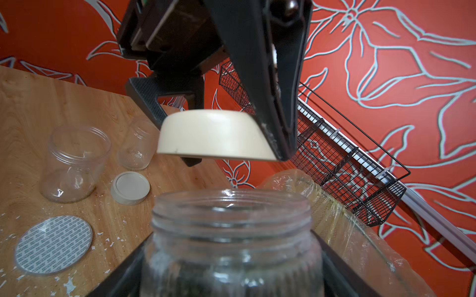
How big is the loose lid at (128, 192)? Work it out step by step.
Actual size ≈ 8.1 cm
Edges: (125, 205), (135, 172)
Size in pixels = sqrt((135 - 125)^2 + (205 - 172)^2) = 34 px
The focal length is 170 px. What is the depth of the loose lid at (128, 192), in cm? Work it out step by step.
Distance from the camera = focal length * actual size / size in pixels = 170 * 8.1 / 34 = 40.5 cm
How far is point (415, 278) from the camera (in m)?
0.24
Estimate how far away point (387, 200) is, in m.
0.38
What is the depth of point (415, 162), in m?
0.41
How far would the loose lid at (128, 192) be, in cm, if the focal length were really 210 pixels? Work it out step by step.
Distance from the camera = focal length * actual size / size in pixels = 210 * 8.1 / 34 = 50.0 cm
